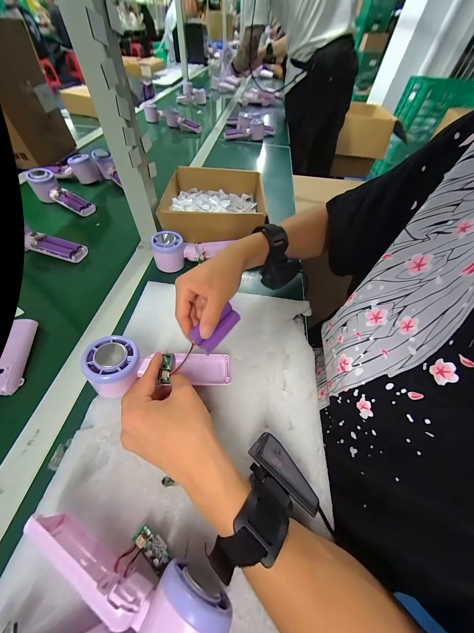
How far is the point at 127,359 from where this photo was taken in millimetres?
242

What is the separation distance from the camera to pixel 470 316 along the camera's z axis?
13.7 centimetres

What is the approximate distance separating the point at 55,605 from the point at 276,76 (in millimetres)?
2597

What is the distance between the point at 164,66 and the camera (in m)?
1.663

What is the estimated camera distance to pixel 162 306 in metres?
0.343

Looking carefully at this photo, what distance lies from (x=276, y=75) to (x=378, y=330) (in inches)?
92.66

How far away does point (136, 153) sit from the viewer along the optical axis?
1.104 ft

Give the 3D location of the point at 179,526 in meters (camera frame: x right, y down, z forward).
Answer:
(-0.054, 0.196, 0.202)

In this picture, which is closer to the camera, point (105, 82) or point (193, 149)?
point (105, 82)

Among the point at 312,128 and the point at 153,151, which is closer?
the point at 153,151

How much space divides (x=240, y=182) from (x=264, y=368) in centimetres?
47.7

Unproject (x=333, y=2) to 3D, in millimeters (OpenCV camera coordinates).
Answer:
(427, -1395, 958)

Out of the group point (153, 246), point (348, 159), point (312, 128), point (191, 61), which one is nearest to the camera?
point (153, 246)

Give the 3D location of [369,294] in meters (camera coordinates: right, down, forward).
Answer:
(0.130, -0.022, 0.212)

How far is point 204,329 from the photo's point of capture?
245 millimetres

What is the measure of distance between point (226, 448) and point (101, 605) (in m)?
0.135

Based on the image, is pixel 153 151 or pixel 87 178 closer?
pixel 87 178

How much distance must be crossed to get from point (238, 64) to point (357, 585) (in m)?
1.623

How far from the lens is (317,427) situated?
0.844ft

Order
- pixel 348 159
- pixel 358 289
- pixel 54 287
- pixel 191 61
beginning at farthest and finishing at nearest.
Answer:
pixel 191 61, pixel 348 159, pixel 54 287, pixel 358 289

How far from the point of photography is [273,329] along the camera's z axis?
1.109ft

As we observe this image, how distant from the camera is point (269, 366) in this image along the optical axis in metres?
0.300

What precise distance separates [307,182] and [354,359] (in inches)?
34.99
